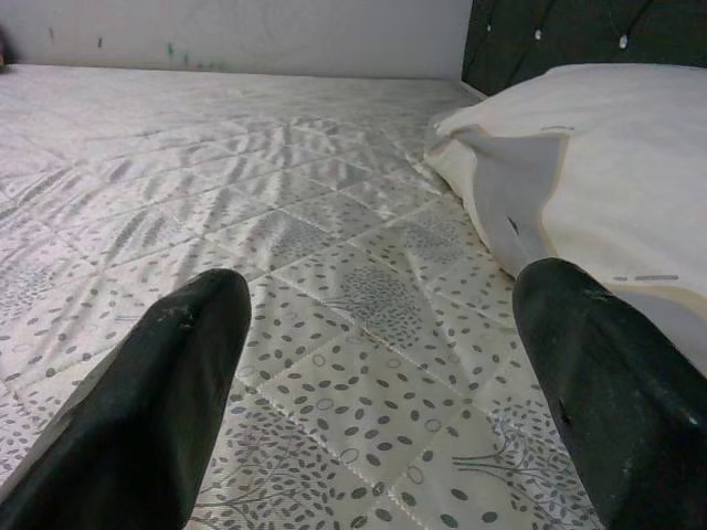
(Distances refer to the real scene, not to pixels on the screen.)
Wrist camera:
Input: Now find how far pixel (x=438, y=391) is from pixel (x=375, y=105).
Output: about 82.5 centimeters
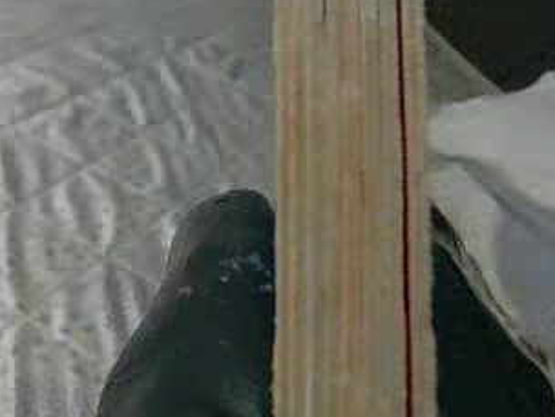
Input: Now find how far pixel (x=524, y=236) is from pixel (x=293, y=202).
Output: about 65.5 centimeters
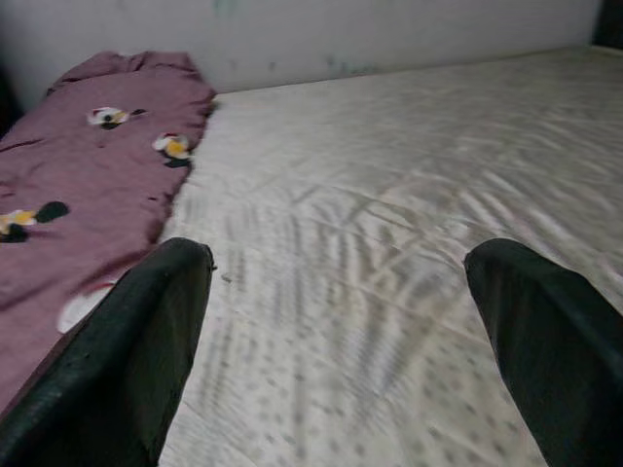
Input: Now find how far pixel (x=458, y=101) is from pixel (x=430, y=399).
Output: about 80.5 centimeters
